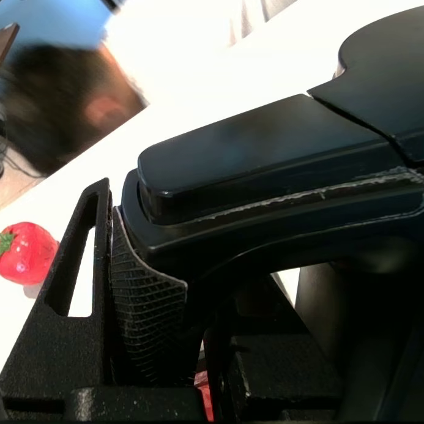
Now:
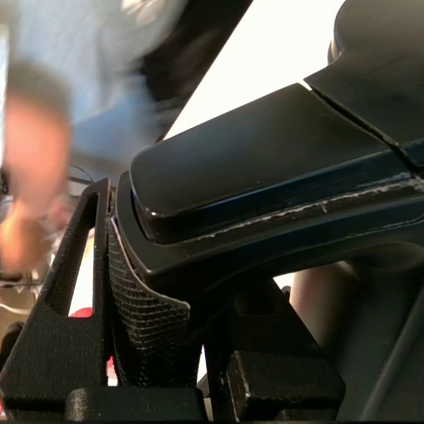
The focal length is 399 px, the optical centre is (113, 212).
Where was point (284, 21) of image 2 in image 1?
[309, 33]
